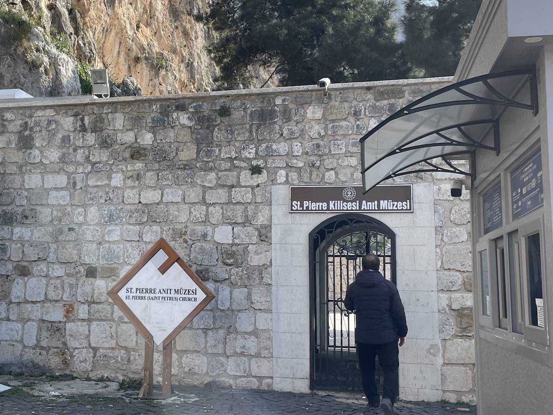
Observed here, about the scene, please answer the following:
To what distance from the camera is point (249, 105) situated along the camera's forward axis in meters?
7.64

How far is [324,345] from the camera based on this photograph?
7.51m

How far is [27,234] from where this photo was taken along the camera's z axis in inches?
315

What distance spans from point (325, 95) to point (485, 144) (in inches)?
133

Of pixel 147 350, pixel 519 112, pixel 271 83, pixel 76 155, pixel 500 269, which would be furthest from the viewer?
pixel 271 83

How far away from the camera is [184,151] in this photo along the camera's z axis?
7.73 m

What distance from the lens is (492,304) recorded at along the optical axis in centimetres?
418

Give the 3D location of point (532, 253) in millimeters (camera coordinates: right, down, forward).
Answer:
(1389, 252, 3159)

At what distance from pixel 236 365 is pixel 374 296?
89.9 inches

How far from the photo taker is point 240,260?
7.42 meters

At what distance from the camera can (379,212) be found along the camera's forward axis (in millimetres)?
7144

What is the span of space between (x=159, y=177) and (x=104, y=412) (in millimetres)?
3073

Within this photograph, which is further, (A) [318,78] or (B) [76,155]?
(A) [318,78]

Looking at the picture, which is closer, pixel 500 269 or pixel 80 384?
pixel 500 269

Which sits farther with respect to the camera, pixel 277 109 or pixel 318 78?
pixel 318 78

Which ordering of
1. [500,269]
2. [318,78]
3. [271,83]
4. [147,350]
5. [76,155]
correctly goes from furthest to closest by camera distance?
[271,83], [318,78], [76,155], [147,350], [500,269]

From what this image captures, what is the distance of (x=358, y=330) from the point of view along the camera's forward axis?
600 centimetres

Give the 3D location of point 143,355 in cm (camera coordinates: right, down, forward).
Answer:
(-171, 191, 752)

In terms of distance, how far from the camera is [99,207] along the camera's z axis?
7864 mm

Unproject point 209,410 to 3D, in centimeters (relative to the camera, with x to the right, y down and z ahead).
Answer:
(-71, 214, 615)

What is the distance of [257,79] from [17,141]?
1757 centimetres

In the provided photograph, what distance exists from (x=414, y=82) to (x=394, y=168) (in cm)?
265

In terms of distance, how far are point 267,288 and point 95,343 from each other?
242 centimetres
